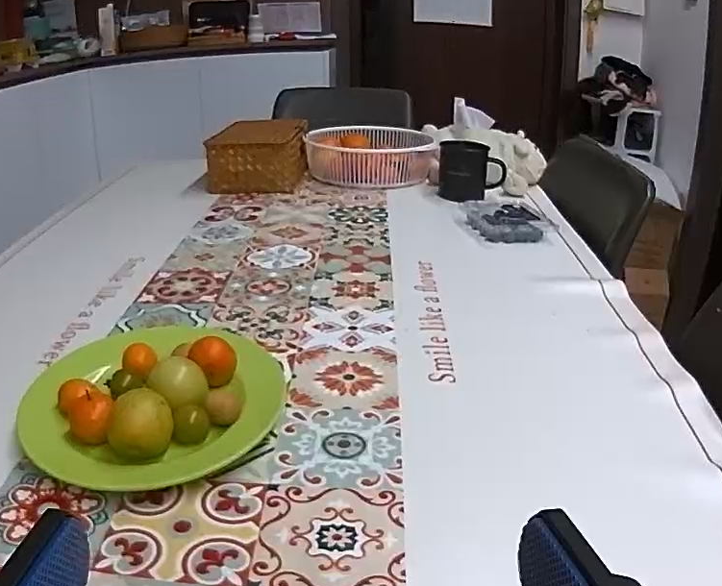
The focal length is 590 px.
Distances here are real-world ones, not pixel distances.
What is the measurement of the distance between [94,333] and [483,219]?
54.9 centimetres

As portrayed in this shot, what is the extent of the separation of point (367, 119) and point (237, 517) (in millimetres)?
1250

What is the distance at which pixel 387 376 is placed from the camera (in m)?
0.509

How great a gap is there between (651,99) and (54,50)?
2.270 meters

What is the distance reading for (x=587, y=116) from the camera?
2200mm

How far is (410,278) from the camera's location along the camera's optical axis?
70.5cm

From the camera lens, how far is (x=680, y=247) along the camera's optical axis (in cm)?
191.3

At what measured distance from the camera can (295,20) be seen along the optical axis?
82.33 inches

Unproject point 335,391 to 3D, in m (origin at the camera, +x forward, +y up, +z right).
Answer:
(0.486, -0.081, -0.021)

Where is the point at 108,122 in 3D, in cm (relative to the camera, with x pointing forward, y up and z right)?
(201.0, 65.6, -92.5)

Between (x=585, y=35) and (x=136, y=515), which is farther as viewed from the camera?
(x=585, y=35)

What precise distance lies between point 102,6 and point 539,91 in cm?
185.5

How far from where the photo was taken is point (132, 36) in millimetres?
1960

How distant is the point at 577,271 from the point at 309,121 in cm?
92.4

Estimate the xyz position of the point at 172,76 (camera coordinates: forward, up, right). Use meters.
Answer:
(1.950, 0.789, -0.654)

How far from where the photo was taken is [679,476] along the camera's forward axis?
39.4 centimetres

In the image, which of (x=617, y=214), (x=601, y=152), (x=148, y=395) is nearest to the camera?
(x=148, y=395)

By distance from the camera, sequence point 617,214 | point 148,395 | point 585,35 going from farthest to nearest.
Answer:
point 585,35, point 617,214, point 148,395

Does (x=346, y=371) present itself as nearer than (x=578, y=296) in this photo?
Yes

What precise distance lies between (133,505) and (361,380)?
222 millimetres

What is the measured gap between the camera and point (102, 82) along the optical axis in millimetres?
1943

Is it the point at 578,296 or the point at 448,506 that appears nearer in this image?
the point at 448,506

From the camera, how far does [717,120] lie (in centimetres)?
162.5
